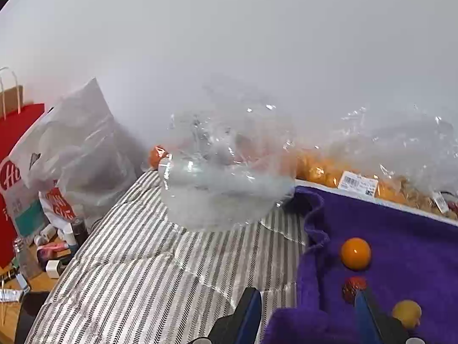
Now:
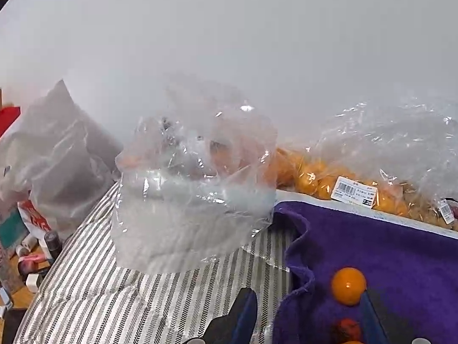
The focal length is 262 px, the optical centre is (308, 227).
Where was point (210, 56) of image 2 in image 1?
[230, 64]
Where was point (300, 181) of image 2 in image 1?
[310, 175]
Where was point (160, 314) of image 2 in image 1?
[194, 274]
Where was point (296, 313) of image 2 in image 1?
[314, 264]
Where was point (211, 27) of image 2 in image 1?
[231, 39]
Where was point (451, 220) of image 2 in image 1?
[446, 210]
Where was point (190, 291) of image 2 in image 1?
[221, 256]
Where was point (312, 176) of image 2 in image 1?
[321, 170]
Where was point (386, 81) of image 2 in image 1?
[385, 88]
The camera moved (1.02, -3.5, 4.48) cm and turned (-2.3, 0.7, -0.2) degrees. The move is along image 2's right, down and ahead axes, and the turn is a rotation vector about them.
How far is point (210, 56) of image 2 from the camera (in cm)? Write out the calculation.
In image 1: (230, 64)
Lens distortion: too large to triangulate
Depth by eye: about 30.9 cm
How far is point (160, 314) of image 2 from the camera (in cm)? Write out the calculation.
In image 1: (194, 274)
Lens distortion: too large to triangulate
Depth by eye: about 17.1 cm
